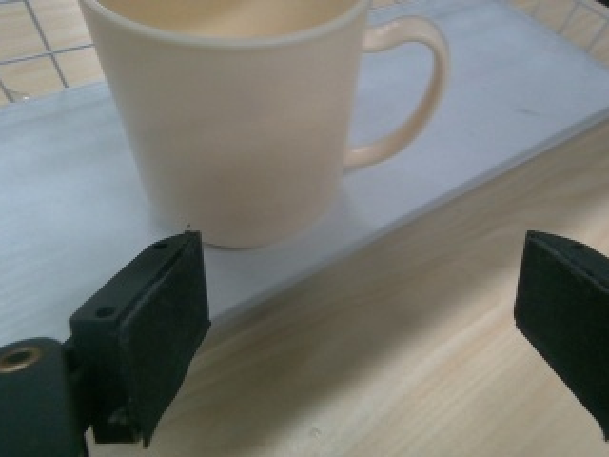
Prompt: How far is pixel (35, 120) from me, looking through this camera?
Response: roughly 20.4 cm

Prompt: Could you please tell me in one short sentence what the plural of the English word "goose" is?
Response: The plural of "goose" is "geese".

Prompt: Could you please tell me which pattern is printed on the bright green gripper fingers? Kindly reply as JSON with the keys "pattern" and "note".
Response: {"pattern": null, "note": "The gripper fingers are black rather than bright green, and no printed pattern is visible on them."}

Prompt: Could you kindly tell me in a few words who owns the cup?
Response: Sorry, the photo can't show that.

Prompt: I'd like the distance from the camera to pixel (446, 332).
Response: roughly 17.2 cm

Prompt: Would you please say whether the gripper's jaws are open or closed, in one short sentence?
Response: The gripper's jaws are open, with a wide gap between them.

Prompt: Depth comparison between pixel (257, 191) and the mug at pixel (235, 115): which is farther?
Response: pixel (257, 191)

